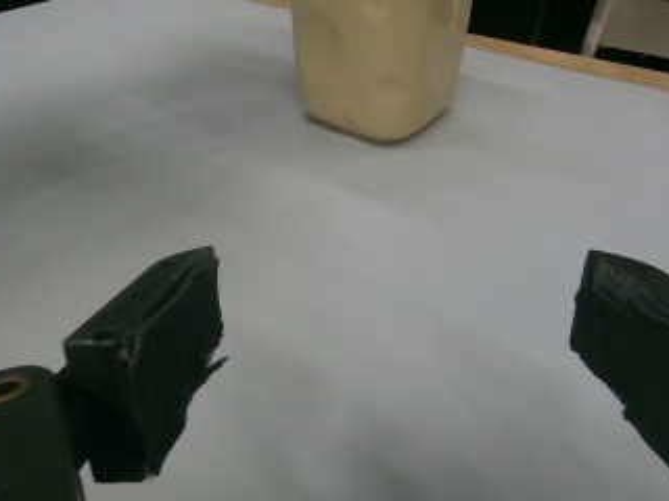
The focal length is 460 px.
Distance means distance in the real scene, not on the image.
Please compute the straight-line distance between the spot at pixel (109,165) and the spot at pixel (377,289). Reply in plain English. The Euclidean distance from the spot at pixel (109,165) to the spot at pixel (377,289) measures 17.5 centimetres.
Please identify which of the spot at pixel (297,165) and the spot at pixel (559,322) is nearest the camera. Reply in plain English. Looking at the spot at pixel (297,165) and the spot at pixel (559,322), what sits nearer the lens is the spot at pixel (559,322).
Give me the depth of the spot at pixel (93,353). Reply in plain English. The spot at pixel (93,353) has a depth from the camera of 6.3 centimetres.
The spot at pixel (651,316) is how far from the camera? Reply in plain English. Relative to the camera, the spot at pixel (651,316) sits at a depth of 7.1 centimetres.
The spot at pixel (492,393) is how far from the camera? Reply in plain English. The camera is separated from the spot at pixel (492,393) by 15.1 centimetres.
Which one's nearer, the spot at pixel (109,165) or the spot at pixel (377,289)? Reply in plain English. Checking the spot at pixel (109,165) against the spot at pixel (377,289), the one with less depth is the spot at pixel (377,289).
